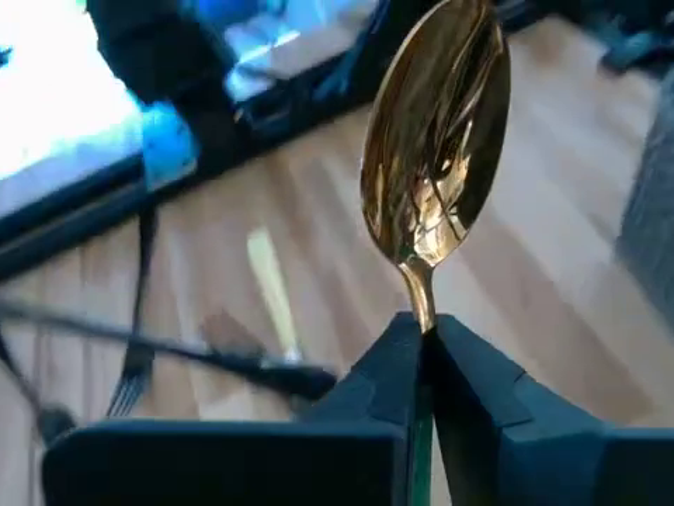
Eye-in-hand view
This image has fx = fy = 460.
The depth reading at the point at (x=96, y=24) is 0.342 m.
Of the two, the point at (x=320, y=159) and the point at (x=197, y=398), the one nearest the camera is the point at (x=197, y=398).
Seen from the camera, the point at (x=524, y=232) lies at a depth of 0.320 m.
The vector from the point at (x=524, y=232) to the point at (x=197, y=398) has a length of 0.264 m.
